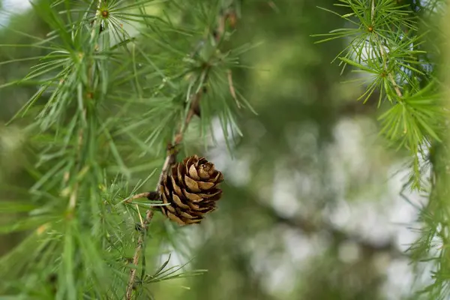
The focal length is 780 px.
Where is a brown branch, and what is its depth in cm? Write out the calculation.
Position in the image: (170, 158)
Edges: (125, 298), (229, 12)
Apparent size = √((229 − 125)² + (298 − 12)²) = 304 px
True size ≈ 12.8 cm
Distance = focal length × true size ÷ apparent size = 780 × 12.8 ÷ 304 = 32.8 cm
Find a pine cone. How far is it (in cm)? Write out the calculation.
Position in the image: (190, 190)
Edges: (173, 220), (208, 161)
Apparent size = √((208 − 173)² + (220 − 161)²) = 69 px
True size ≈ 2.6 cm
Distance = focal length × true size ÷ apparent size = 780 × 2.6 ÷ 69 = 29.4 cm
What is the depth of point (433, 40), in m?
0.323
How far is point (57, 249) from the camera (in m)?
0.257
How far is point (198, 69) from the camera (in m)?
0.350
